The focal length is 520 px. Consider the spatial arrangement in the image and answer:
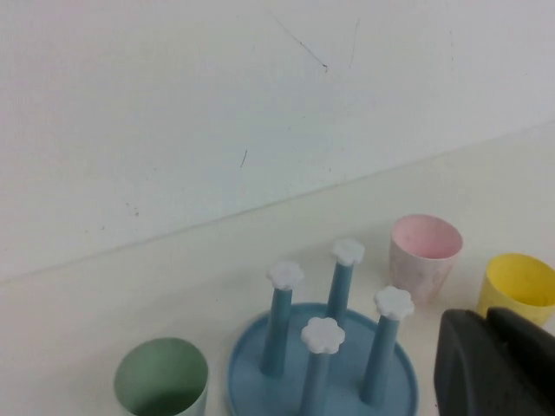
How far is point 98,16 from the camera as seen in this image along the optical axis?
51.1 cm

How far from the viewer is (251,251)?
69.3 cm

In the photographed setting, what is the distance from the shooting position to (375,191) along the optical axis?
80.9 centimetres

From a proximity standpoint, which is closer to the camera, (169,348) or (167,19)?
(169,348)

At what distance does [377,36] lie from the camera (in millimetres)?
678

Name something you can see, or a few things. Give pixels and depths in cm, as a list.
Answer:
- stand (252, 381): 53.6 cm

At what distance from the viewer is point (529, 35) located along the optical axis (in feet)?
2.637

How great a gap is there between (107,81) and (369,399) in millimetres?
421

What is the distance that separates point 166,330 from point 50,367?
0.122 metres

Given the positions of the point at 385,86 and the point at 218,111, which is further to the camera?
the point at 385,86

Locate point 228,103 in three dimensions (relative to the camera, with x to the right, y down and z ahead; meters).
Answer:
(-0.056, -0.137, 0.642)

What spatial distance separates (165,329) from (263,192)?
0.256 m

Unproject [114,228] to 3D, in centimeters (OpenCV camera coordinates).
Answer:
(-20.7, 1.8, 68.2)

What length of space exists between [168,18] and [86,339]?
0.354 metres

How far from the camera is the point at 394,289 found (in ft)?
1.470

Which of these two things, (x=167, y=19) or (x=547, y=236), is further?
(x=547, y=236)

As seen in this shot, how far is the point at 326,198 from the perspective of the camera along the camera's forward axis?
79.2cm

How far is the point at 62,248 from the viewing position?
0.664 m
